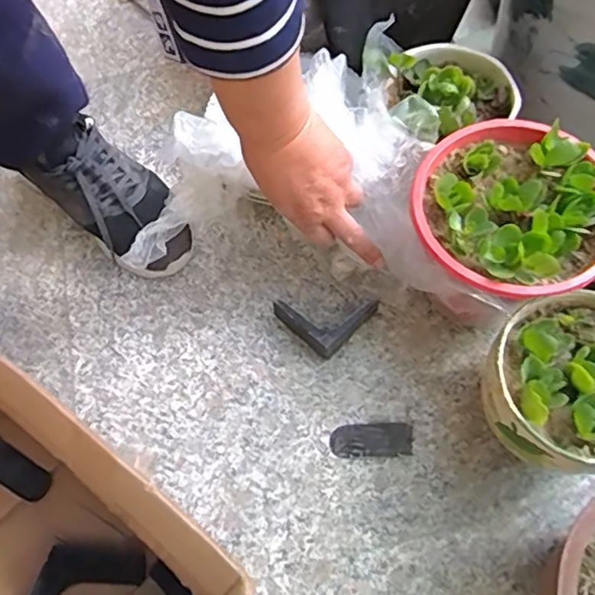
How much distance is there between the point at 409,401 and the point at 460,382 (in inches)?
2.13

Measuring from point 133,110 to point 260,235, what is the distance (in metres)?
0.256

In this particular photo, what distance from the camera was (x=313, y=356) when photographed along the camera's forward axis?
59.0cm

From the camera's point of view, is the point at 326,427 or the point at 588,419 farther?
the point at 326,427

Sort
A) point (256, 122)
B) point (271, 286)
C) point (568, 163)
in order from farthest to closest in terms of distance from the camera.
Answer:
point (271, 286)
point (568, 163)
point (256, 122)

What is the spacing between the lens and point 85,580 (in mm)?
490

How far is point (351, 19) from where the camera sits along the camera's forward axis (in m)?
0.616

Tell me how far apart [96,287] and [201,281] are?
0.116m

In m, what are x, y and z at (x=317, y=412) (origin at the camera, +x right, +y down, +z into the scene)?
(0.019, 0.113, 0.564)

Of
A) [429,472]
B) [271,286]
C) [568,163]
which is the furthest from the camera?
[271,286]

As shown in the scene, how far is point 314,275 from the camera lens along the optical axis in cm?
62.8

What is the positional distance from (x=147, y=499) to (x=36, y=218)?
17.48 inches

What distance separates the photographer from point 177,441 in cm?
56.0

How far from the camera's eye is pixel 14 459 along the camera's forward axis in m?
0.525

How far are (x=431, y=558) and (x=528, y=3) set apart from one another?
567mm

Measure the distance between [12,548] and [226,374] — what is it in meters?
0.238

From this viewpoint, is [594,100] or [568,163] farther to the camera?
[594,100]

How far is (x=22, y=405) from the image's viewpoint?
0.401m

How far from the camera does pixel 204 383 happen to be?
58.2cm

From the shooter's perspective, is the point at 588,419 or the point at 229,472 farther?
the point at 229,472

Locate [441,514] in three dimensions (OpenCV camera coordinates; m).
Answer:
(0.130, 0.196, 0.521)

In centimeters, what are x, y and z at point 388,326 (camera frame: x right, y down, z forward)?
(9.5, 3.0, 60.0)

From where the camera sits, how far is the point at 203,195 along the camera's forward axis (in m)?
0.610
